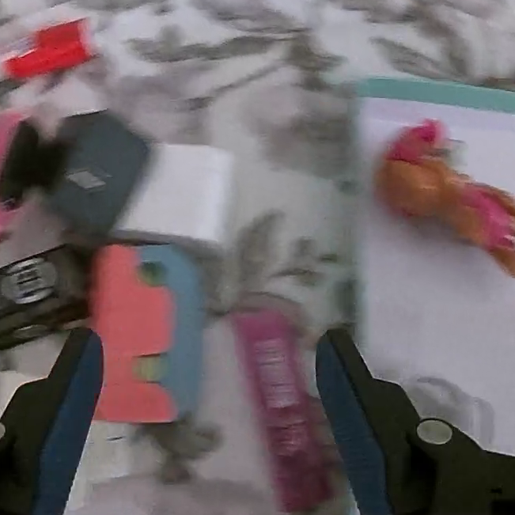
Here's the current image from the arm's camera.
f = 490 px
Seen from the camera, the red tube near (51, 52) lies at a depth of 24.3 cm.
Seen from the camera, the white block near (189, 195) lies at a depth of 19.1 cm.
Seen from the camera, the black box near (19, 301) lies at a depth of 17.6 cm.
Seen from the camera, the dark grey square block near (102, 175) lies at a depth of 18.0 cm.
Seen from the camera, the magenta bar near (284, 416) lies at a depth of 16.9 cm.
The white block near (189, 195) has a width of 3.8 cm.
